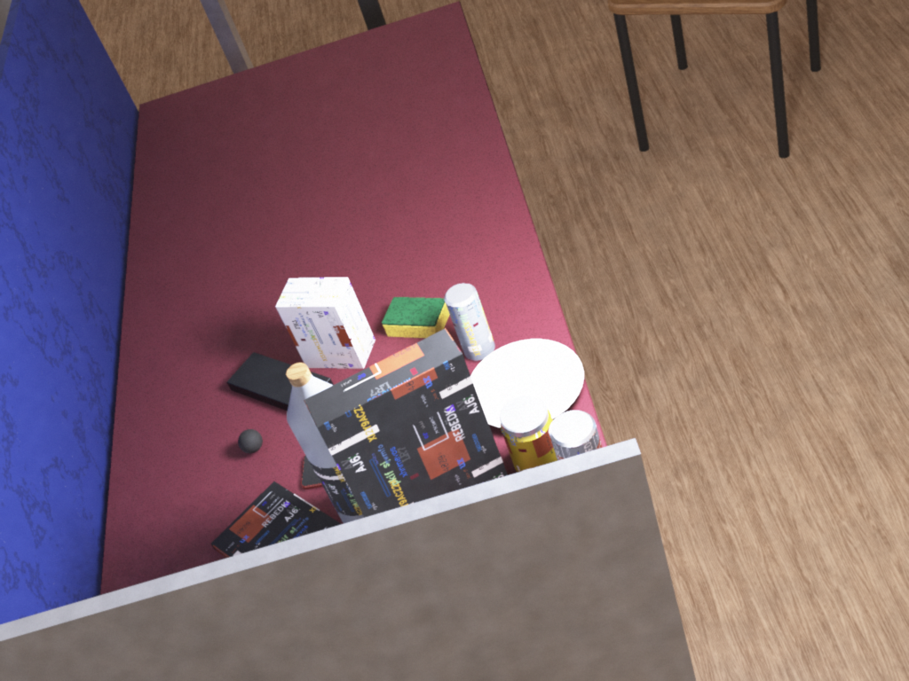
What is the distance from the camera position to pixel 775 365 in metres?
2.630

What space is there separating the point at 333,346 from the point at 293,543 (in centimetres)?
88.4

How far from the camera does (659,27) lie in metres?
3.681

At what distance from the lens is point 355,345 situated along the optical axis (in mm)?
2006

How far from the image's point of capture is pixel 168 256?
2.416 metres

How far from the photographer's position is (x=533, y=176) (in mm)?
3327

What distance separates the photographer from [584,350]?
2813 millimetres

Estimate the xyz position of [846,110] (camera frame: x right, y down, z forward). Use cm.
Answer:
(103.8, -61.0, 317.3)

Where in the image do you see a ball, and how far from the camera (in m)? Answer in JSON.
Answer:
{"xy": [249, 441], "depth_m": 1.939}

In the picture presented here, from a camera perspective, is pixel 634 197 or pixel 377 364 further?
pixel 634 197

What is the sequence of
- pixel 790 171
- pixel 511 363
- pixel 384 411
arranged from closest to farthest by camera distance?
pixel 384 411
pixel 511 363
pixel 790 171

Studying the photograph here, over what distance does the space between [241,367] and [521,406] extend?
59.0 cm

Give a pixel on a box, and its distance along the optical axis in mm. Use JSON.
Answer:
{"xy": [408, 427], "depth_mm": 1603}

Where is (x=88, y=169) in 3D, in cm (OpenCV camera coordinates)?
(-73.9, -34.5, 241.9)

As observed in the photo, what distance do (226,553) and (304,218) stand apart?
2.645ft

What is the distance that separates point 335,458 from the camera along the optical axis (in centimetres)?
158.3

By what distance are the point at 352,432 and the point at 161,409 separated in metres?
0.656

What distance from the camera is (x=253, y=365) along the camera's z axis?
6.830ft
